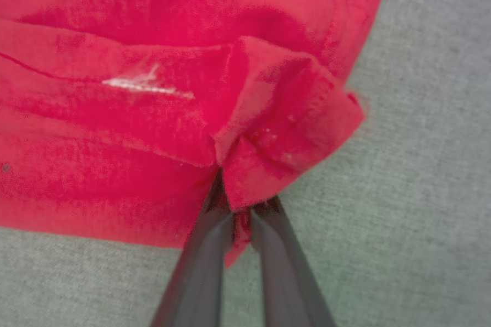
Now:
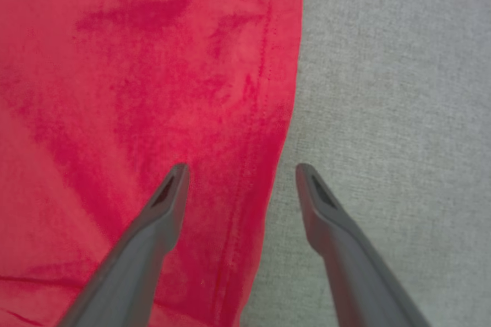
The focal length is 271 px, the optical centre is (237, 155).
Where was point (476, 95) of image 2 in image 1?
out of view
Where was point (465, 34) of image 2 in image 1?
out of view
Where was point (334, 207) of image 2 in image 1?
on the gripper
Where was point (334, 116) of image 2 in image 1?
out of view
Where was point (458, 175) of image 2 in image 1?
out of view
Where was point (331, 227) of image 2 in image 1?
on the gripper
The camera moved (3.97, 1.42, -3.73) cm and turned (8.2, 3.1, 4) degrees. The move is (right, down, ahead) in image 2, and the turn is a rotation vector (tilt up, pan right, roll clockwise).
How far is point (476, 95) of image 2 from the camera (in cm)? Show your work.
Match in image 1: out of view, so can't triangulate
Estimated depth: about 15.4 cm
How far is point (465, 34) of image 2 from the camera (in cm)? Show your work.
Match in image 1: out of view, so can't triangulate
Estimated depth: about 15.7 cm
